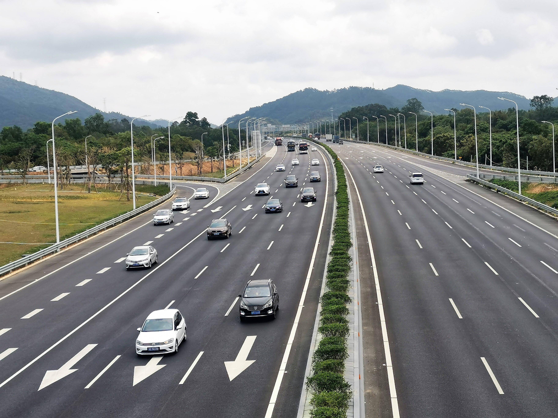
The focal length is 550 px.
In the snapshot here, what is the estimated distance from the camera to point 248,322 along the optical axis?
1012 inches

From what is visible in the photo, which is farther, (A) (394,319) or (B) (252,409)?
(A) (394,319)

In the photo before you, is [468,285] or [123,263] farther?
[123,263]

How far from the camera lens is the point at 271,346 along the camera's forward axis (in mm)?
22312

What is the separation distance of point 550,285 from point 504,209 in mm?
25713

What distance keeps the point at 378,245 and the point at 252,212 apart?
21.9m

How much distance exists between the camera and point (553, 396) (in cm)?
1680

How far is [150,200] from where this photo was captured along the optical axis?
7900 centimetres

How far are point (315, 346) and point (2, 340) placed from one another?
1437 cm

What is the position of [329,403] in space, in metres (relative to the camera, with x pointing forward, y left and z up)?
(15.11, -1.40, -5.39)

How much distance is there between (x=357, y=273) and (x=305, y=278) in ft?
11.2

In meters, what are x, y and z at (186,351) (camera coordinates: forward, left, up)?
(22.17, 3.77, -5.80)

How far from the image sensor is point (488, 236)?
137 feet

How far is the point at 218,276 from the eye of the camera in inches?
1348

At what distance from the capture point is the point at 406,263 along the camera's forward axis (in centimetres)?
3512

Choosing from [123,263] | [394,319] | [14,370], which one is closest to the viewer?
[14,370]

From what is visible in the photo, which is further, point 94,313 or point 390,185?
point 390,185

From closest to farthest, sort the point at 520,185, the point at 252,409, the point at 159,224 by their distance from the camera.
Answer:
the point at 252,409
the point at 159,224
the point at 520,185

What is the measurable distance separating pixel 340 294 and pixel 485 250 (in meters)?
16.5

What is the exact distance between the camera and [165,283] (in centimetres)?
3325

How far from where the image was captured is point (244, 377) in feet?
63.1

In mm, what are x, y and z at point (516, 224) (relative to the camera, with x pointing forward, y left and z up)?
(46156, -20077, -1272)

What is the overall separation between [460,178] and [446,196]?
55.9ft
